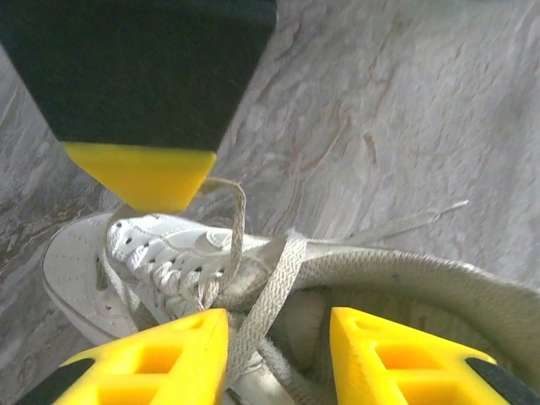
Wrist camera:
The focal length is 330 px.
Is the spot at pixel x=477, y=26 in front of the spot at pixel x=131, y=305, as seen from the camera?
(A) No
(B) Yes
(A)
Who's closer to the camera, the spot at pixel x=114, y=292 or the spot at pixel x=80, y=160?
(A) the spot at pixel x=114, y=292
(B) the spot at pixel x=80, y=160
(B)
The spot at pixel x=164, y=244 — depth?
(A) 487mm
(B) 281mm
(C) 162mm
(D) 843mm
(C)
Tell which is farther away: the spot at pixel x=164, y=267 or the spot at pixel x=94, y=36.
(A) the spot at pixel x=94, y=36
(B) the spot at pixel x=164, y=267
(B)
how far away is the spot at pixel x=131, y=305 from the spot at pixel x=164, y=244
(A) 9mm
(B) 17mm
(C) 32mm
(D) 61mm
(C)
